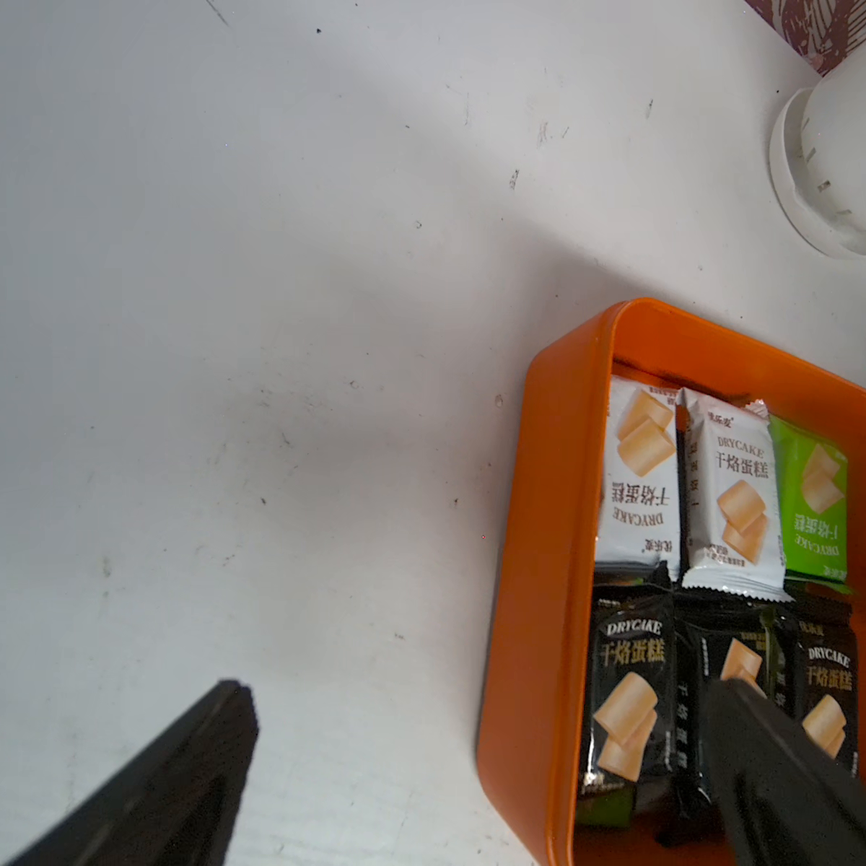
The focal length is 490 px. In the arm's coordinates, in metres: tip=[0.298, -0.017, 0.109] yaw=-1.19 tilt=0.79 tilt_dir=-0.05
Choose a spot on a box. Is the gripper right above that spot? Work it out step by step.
Box: pixel (548, 525)
Going straight down, the gripper lands at: (383, 625)
Error right in the picture ≈ 0.047 m
Error up in the picture ≈ 0.034 m
Picture right, in the arm's axes = (cos(yaw), sin(yaw)) = (cos(-1.19), sin(-1.19)) = (0.372, -0.928)
Picture up, in the arm's axes = (-sin(yaw), cos(yaw)) = (0.928, 0.372)
Move = error right × picture right + error up × picture up = 0.047 × (0.372, -0.928) + 0.034 × (0.928, 0.372) = (0.049, -0.031) m
New position = tip + move = (0.298, -0.017) + (0.049, -0.031) = (0.347, -0.048) m
Distance to move = √(0.049² + (-0.031)²) = 0.058 m
Lined up (within 0.02 m)? 0.058 ≥ 0.02, so no
